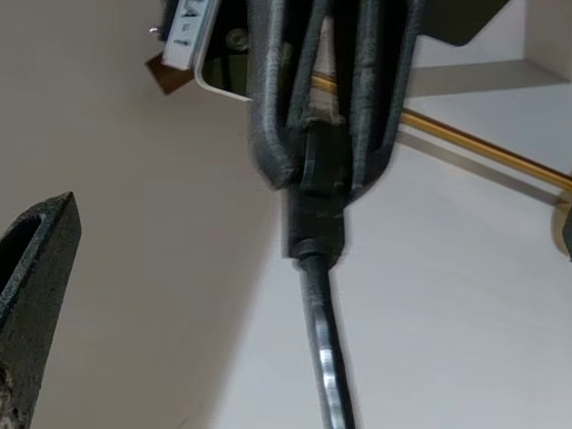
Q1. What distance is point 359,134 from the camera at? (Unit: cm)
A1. 13.9 cm

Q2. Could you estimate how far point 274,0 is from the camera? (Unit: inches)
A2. 5.6 in

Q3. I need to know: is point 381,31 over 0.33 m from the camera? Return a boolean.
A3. false

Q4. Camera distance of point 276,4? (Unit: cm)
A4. 14.2 cm

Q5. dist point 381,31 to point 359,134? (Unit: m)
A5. 0.028 m

